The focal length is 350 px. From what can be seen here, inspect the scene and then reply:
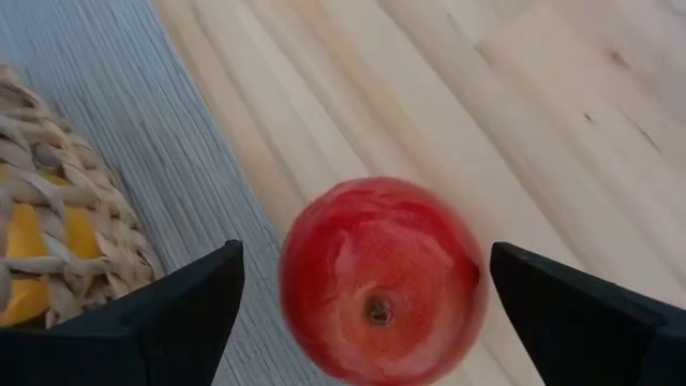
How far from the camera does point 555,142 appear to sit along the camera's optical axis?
0.163m

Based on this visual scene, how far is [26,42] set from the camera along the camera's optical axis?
25.0cm

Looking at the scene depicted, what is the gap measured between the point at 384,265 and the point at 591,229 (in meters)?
0.111

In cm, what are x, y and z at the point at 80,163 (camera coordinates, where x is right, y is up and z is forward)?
(-10.8, 1.3, 14.3)

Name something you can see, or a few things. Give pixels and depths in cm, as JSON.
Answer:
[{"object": "red apple", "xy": [374, 284], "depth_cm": 10.8}]

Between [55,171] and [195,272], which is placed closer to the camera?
[195,272]

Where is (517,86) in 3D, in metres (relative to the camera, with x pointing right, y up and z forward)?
(0.087, 0.054, 0.170)

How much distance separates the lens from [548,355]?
83 mm

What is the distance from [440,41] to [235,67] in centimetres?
11.8

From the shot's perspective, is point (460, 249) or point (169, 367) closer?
point (169, 367)

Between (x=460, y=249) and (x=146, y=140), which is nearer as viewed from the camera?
(x=460, y=249)

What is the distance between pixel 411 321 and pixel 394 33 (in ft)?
0.490

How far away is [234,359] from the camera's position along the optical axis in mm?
189

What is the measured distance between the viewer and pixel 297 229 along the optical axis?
0.410 ft

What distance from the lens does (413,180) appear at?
177 millimetres

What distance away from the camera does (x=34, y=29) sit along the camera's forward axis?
25.0 cm

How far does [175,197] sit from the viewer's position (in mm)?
208

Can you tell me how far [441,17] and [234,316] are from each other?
0.174 metres
